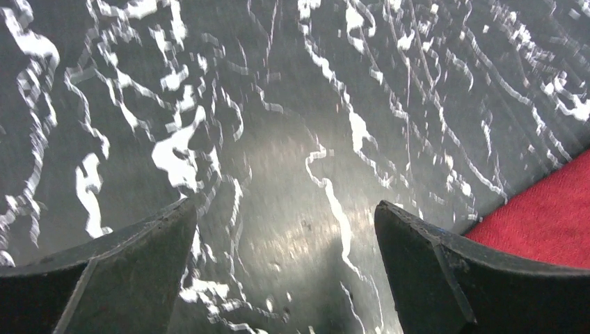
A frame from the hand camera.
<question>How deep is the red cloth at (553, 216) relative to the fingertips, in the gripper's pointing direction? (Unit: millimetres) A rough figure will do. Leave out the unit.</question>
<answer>11</answer>
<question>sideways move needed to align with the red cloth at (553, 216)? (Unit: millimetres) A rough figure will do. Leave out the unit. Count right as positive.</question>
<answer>161</answer>
